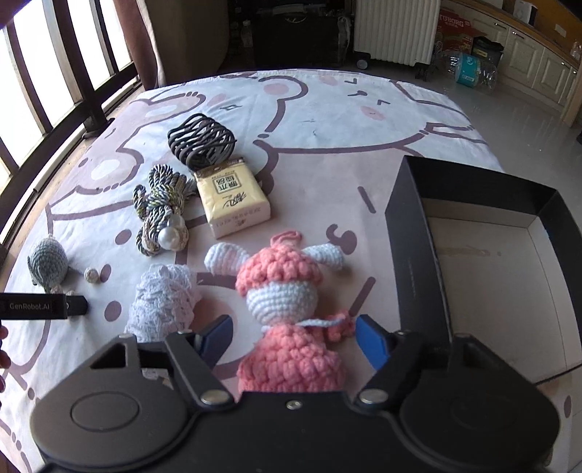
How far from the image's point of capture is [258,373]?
5.29 inches

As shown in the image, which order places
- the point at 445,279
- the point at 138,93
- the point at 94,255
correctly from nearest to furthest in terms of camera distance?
the point at 445,279 < the point at 94,255 < the point at 138,93

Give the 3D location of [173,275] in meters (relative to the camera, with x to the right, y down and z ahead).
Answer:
(-0.087, 0.016, 0.179)

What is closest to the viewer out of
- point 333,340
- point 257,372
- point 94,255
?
point 257,372

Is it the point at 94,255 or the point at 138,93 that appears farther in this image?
the point at 138,93

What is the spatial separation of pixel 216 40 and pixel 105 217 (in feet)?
3.173

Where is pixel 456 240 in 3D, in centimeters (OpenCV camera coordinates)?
(15.3, -1.2, 22.7)

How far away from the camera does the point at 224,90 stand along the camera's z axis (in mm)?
424

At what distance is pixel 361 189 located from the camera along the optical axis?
265mm

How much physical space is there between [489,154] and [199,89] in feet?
1.742

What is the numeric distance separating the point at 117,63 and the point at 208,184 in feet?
2.423

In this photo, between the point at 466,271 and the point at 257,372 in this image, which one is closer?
the point at 257,372

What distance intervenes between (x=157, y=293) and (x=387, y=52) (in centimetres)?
123.3

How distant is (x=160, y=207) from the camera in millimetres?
222

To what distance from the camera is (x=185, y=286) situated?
18.1cm

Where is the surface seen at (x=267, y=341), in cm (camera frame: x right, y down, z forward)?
(-1.7, 5.2, 15.2)

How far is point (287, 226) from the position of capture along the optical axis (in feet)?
0.792

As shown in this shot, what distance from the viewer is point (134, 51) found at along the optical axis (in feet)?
1.437

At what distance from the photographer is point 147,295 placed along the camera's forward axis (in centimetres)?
16.2

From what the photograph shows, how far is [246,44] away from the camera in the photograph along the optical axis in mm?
860

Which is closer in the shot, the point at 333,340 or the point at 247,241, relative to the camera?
the point at 333,340

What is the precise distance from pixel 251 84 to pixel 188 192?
30.7 centimetres

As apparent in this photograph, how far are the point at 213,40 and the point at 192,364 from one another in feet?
3.777
